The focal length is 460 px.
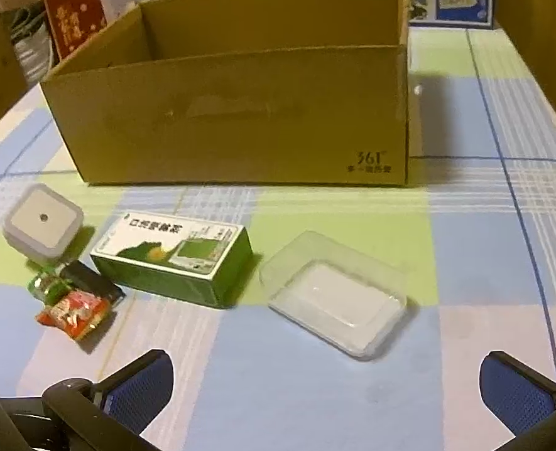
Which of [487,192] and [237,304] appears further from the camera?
[487,192]

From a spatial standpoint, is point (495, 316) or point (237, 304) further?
point (237, 304)

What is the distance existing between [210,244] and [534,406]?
0.872 feet

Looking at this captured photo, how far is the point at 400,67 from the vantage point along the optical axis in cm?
31.7

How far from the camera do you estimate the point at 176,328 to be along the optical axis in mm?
319

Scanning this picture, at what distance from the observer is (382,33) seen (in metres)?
0.498

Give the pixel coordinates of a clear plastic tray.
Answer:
(338, 301)

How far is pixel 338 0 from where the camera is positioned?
0.484m

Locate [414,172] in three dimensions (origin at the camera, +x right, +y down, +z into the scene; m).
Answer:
(0.122, -0.048, 0.408)

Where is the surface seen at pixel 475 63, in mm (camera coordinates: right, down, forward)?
(255, -217, 555)

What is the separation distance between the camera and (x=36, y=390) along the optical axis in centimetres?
29.3

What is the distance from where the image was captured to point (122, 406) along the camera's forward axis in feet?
0.312

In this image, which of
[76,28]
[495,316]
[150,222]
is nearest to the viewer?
[495,316]

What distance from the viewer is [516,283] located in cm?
29.7

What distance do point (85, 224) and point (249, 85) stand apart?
8.25 inches

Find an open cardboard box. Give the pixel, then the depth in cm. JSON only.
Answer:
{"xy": [234, 116], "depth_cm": 37.9}

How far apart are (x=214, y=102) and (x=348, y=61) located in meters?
0.114

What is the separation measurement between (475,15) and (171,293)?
60.7cm

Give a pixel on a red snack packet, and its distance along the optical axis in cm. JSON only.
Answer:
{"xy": [76, 313], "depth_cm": 32.0}

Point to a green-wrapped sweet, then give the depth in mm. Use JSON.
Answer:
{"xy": [49, 284], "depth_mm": 352}

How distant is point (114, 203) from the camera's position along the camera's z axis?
1.468 feet
